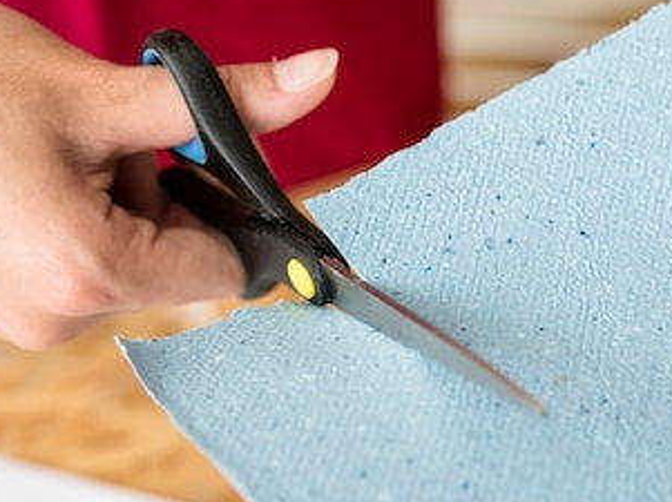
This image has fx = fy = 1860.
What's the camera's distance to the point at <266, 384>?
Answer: 0.447 m.
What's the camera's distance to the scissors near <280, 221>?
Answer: 0.539 m.
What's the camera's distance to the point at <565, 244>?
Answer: 0.470 m.
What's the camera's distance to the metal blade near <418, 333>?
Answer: 0.449 m.
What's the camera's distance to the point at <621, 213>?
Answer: 0.476 m.
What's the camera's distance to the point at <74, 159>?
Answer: 0.562 m.
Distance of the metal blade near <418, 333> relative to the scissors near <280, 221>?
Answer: 0.103 m.
